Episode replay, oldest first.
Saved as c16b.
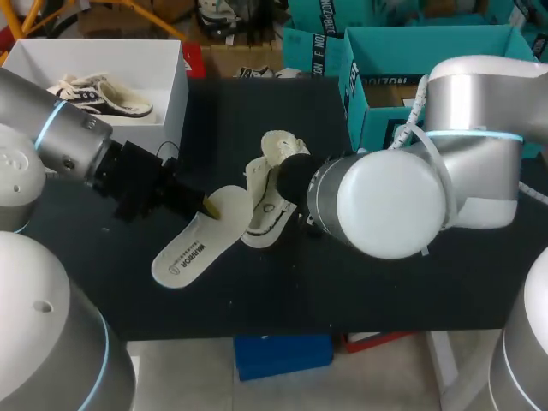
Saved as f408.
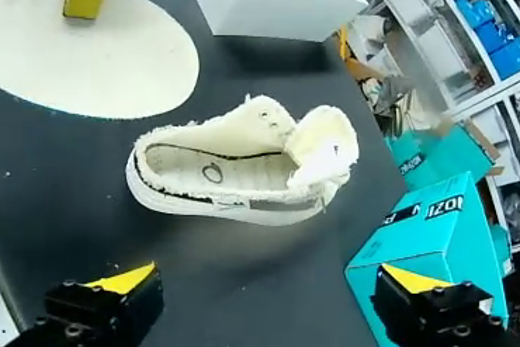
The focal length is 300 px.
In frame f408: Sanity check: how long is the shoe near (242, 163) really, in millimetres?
200mm
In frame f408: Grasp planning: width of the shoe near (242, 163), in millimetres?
124mm
